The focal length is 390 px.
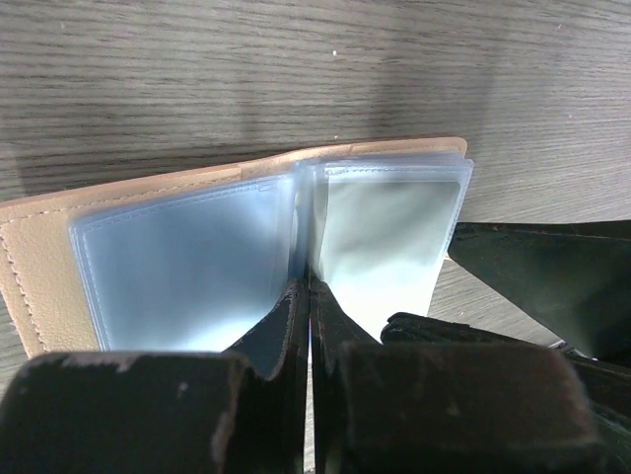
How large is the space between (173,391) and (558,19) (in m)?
0.19

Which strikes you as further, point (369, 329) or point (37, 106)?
point (369, 329)

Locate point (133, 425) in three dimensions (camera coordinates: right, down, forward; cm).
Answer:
(-1.4, 1.4, 3.0)

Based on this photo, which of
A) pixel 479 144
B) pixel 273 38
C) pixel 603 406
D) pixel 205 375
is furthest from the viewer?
pixel 479 144

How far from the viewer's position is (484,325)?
277 mm

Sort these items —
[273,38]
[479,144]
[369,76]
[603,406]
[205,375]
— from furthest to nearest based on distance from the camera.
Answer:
1. [479,144]
2. [369,76]
3. [273,38]
4. [603,406]
5. [205,375]

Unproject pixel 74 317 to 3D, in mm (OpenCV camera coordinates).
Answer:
(-66, 21, 105)

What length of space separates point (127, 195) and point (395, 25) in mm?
93

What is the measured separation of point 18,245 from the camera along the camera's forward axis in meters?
0.09

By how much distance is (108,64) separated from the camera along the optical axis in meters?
0.09

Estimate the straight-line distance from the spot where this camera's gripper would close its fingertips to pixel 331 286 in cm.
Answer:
0.9

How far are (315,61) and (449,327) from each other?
8.5 centimetres

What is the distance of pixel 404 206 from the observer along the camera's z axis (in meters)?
0.14

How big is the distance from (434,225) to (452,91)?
50mm

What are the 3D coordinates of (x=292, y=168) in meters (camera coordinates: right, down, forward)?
(-0.008, -0.022, 0.122)

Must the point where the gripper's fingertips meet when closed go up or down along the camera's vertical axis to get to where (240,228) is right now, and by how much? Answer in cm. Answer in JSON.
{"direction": "up", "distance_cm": 2.1}

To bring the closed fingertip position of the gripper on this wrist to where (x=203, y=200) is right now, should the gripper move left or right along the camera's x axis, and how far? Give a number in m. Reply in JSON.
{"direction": "left", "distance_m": 0.027}

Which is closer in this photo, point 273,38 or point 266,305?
point 273,38

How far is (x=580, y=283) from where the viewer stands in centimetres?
13.5

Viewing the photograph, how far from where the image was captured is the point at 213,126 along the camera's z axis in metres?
0.11

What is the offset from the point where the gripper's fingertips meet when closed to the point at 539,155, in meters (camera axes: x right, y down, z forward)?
(0.118, -0.061, 0.047)

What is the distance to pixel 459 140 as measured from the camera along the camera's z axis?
6.25 inches

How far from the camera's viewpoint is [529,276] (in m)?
0.14

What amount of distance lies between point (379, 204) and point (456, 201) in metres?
0.03

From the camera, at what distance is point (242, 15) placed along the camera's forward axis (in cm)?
9.6

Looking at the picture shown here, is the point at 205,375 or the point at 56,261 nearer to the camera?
the point at 205,375
